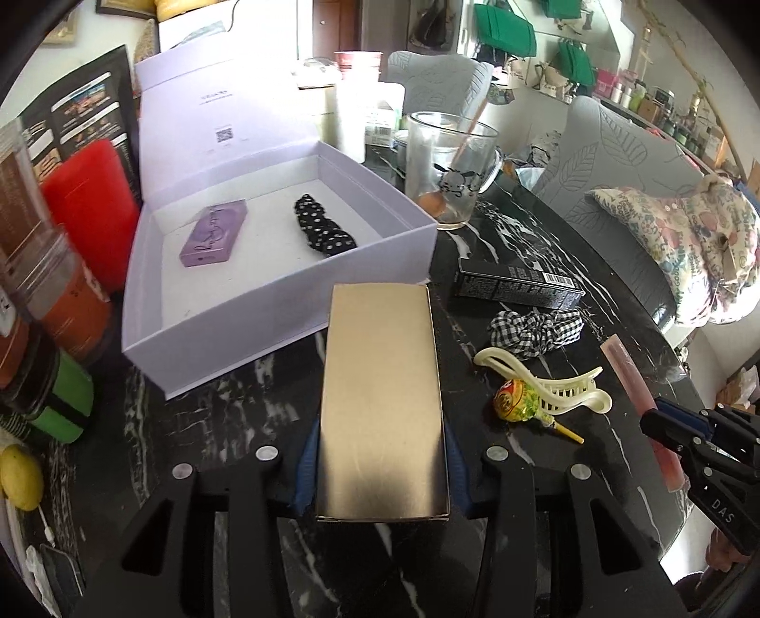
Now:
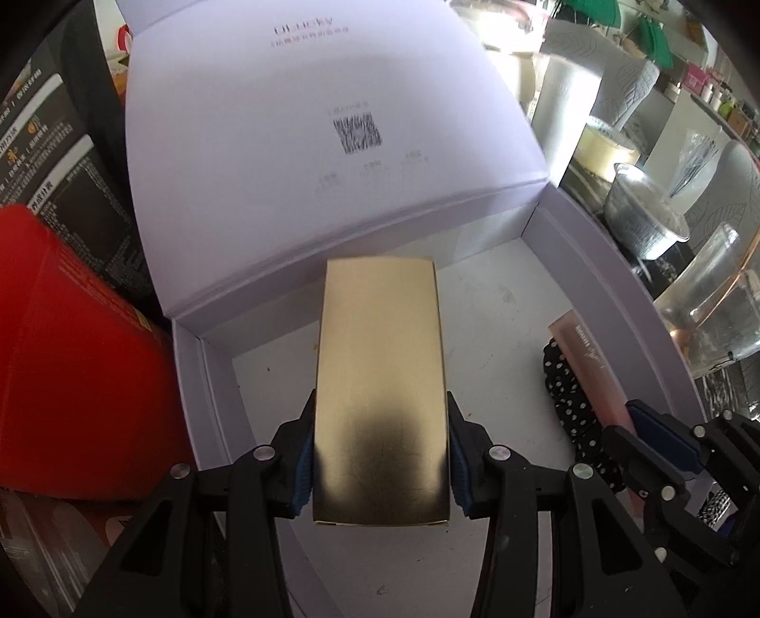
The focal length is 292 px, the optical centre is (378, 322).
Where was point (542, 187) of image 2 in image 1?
[315, 145]
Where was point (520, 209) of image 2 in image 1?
[306, 158]
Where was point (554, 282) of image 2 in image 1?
[333, 192]
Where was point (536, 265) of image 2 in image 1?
[324, 187]
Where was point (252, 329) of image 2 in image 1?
[175, 216]
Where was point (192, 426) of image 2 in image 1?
[140, 220]
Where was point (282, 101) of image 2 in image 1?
[200, 127]
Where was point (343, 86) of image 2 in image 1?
[223, 119]
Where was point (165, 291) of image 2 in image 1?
[145, 191]
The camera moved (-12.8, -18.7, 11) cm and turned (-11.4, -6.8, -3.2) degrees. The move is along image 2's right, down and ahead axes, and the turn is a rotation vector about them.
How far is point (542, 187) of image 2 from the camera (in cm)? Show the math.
Match in image 1: (315, 145)
Lens distortion: too large to triangulate
Estimated depth ≈ 14.4 cm
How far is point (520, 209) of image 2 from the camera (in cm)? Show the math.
Match in image 1: (306, 158)
Lens distortion: too large to triangulate
Estimated depth ≈ 15.5 cm
